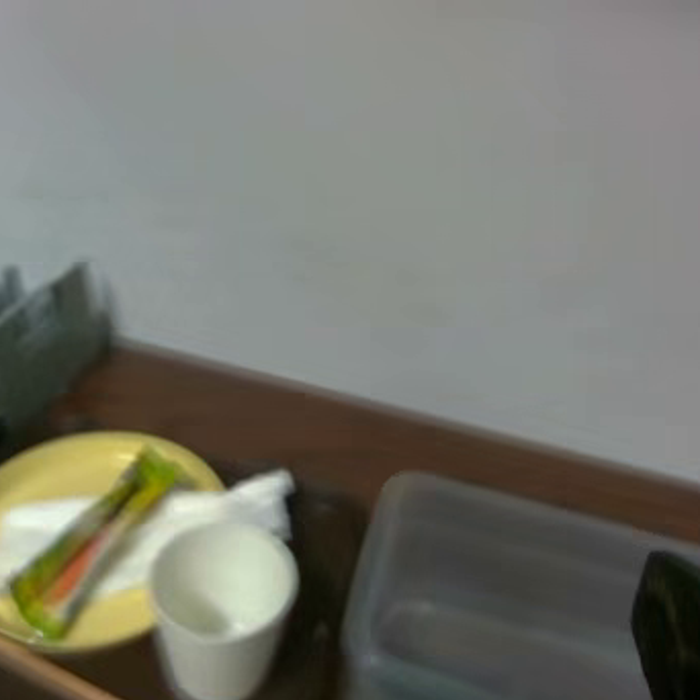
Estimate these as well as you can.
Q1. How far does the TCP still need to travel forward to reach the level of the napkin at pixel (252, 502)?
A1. About 0.312 meters.

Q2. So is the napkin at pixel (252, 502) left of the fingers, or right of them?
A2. Left!

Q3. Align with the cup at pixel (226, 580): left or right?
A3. The answer is left.

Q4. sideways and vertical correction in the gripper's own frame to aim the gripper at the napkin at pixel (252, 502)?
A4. You'd move 0.035 meters left and 0.210 meters down.

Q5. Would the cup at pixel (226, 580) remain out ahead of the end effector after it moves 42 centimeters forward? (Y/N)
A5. N

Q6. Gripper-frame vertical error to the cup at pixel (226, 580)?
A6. It's 0.204 meters down in the gripper's frame.

